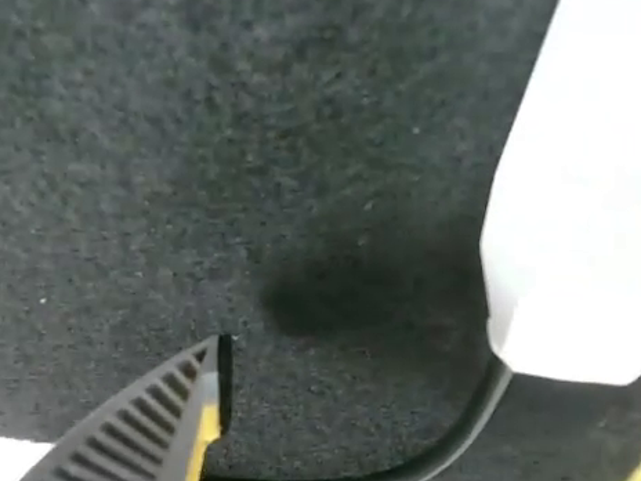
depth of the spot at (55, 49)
approximately 3.7 in
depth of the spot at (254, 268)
approximately 4.7 in
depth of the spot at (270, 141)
approximately 4.0 in
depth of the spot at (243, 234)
approximately 4.5 in
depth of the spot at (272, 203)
approximately 4.3 in
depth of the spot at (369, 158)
approximately 4.0 in
